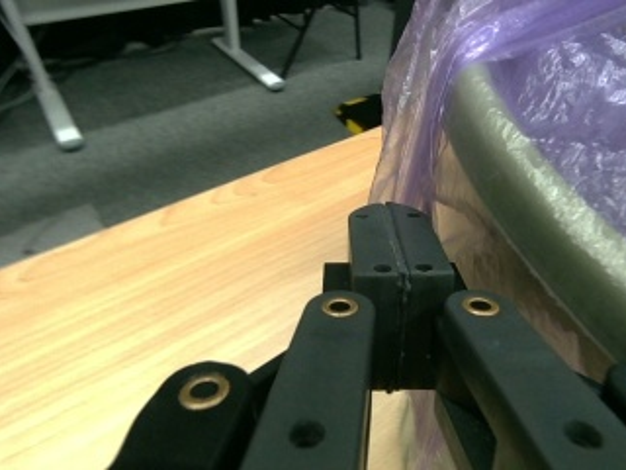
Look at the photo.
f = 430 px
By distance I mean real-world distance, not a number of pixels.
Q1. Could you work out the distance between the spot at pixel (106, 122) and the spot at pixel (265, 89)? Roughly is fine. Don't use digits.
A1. Sixty centimetres

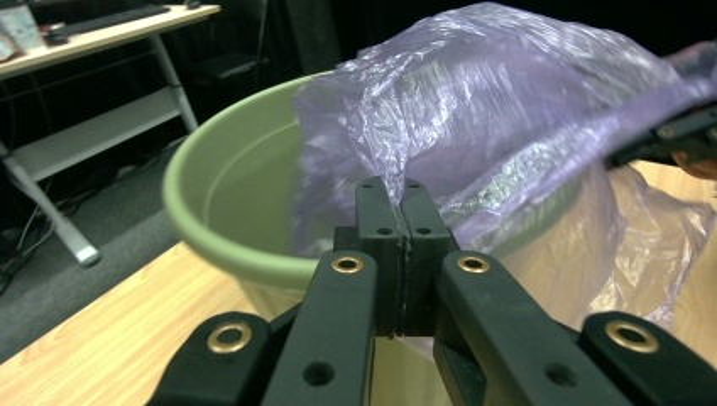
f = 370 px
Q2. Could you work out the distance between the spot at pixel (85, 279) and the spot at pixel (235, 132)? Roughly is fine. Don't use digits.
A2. One hundred forty-nine centimetres

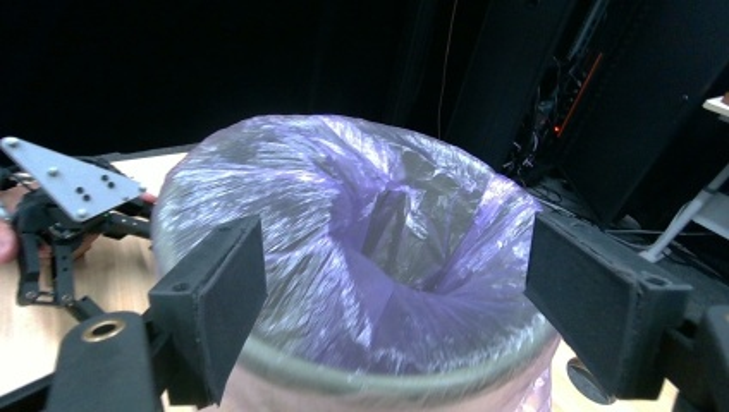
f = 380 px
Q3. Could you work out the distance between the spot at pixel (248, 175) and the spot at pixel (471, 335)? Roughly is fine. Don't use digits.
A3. Thirteen centimetres

